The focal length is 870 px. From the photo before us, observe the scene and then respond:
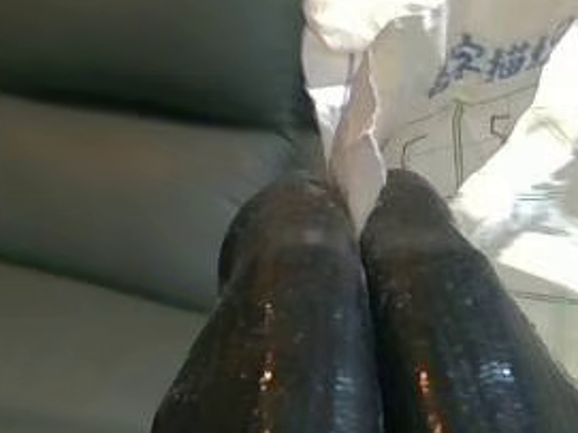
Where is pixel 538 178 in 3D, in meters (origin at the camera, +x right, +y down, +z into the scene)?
(0.041, -0.006, 0.141)

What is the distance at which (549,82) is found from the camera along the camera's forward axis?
139mm

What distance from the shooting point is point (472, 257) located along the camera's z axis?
74 millimetres

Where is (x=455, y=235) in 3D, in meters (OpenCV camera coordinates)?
(0.015, 0.002, 0.079)

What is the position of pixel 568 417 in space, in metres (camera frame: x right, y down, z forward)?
(0.020, 0.014, 0.062)

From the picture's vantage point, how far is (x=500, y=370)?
0.207 feet

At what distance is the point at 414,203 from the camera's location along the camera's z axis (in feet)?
0.285

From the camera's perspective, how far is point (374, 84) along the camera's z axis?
0.358 ft

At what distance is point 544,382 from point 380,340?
0.013m

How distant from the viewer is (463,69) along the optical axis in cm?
12.8

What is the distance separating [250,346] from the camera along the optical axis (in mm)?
64

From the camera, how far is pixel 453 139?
5.05 inches

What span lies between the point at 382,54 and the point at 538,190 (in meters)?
0.048

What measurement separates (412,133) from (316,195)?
3.7 cm

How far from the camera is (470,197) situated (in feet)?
0.434
